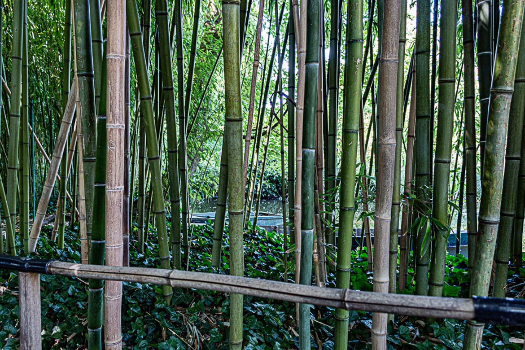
Verify: width of the bent bamboo stalk at (x=277, y=289) > 0.03 m? Yes or no? yes
What's the biggest dimension of the bent bamboo stalk at (x=277, y=289) (metres)? No need to be exact. Reply in plain English. Judging from the image, the bent bamboo stalk at (x=277, y=289) is about 1.7 m long.
Which sits closer to the camera, the thin bamboo cane at (x=126, y=157) or the bent bamboo stalk at (x=277, y=289), in this frame? Reply in plain English. Measured from the camera, the closer of the thin bamboo cane at (x=126, y=157) and the bent bamboo stalk at (x=277, y=289) is the bent bamboo stalk.
Estimate how far from the lens the green bamboo stalk at (x=292, y=124) is. Report lengths in metres. No need to be exact. Reply in plain English. In camera coordinates, the green bamboo stalk at (x=292, y=124) has a depth of 3.2 m.
Please determine how far apart the thin bamboo cane at (x=126, y=157) and the green bamboo stalk at (x=292, y=124) are. Report lengths in metres. No need to be exact. Reply in plain English. The thin bamboo cane at (x=126, y=157) and the green bamboo stalk at (x=292, y=124) are 1.2 m apart.
